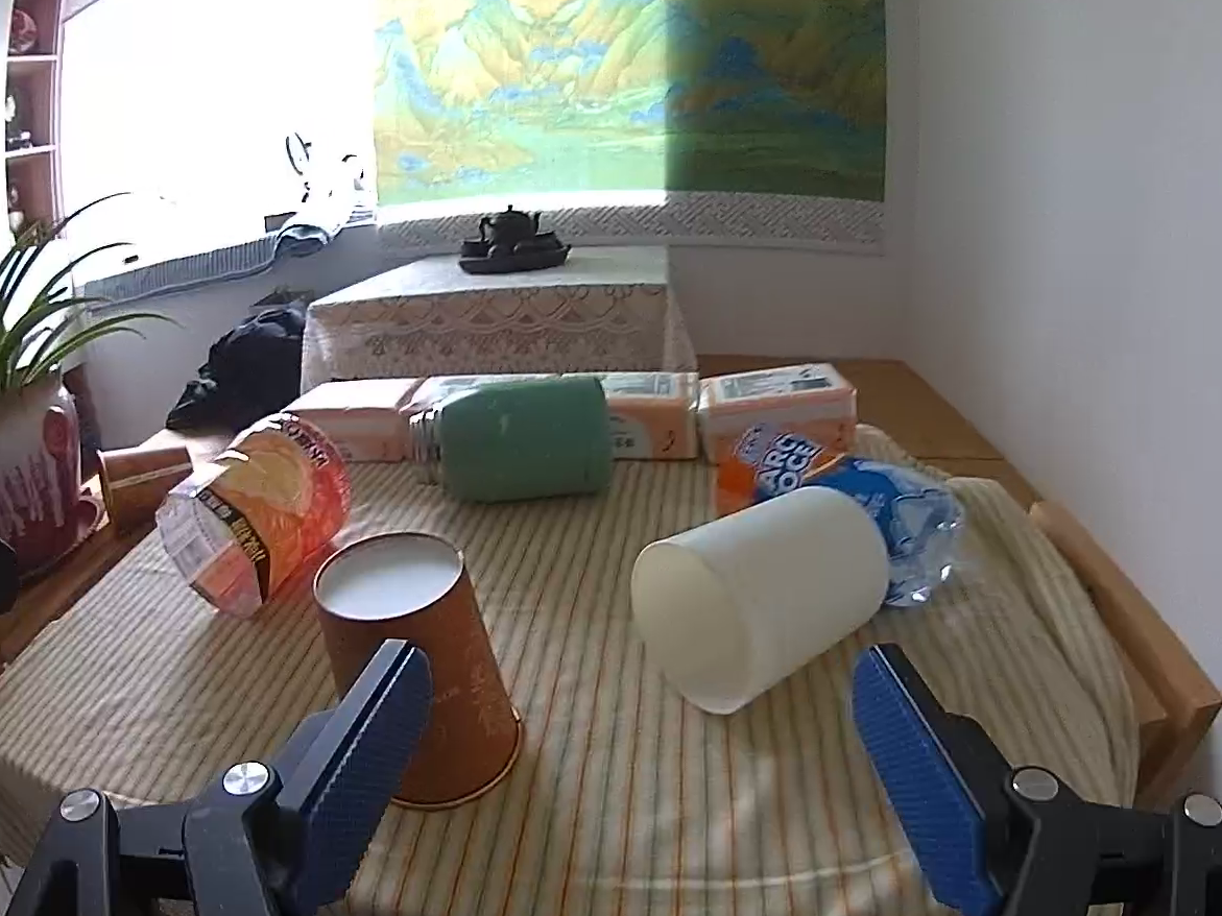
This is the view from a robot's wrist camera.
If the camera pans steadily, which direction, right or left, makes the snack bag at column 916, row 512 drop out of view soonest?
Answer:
left
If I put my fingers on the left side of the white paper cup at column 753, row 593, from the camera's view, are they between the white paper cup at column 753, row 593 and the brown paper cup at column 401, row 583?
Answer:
yes
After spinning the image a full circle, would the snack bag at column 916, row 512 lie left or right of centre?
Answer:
right
